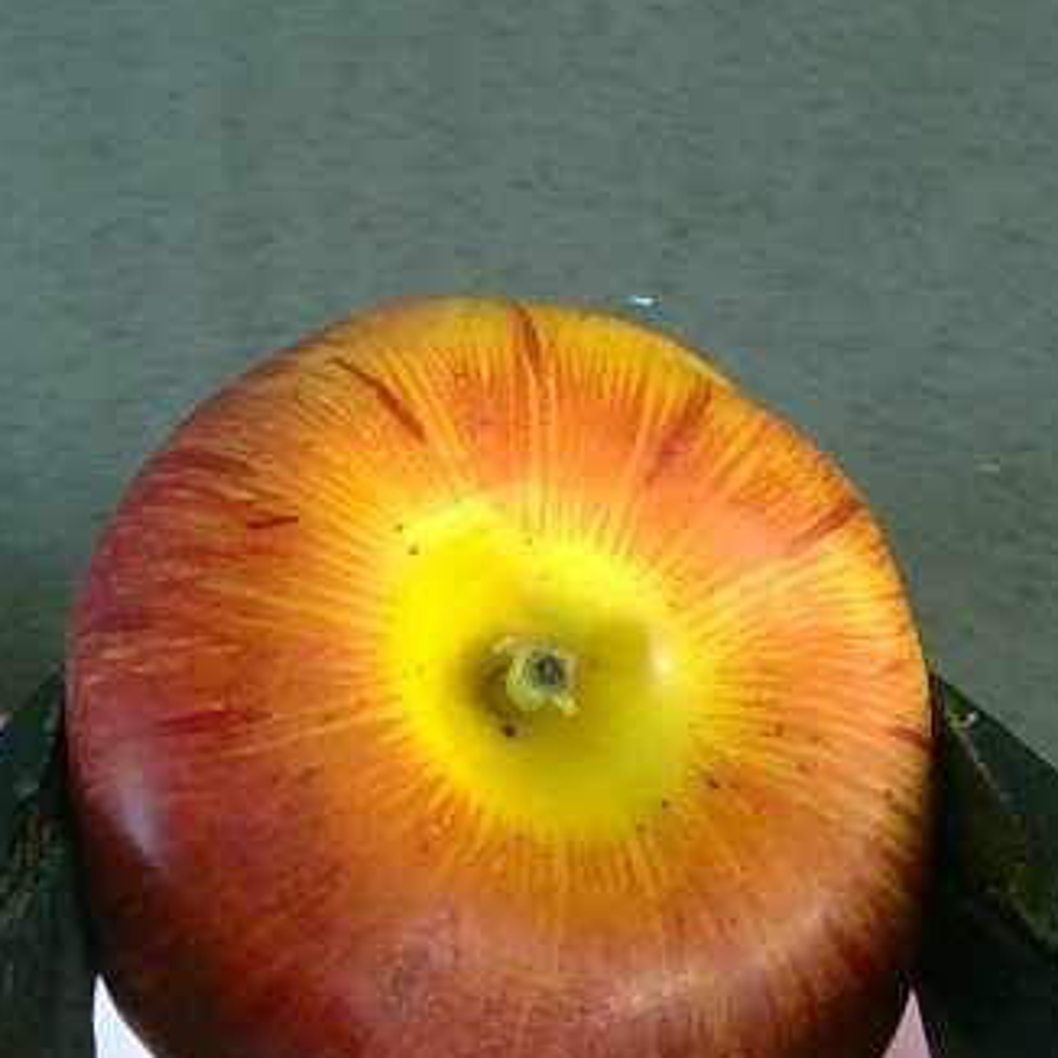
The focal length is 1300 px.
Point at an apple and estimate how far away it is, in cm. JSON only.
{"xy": [498, 692], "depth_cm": 8.6}
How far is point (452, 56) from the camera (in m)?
0.41
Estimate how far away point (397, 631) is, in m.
0.09
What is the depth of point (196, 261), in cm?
34.7
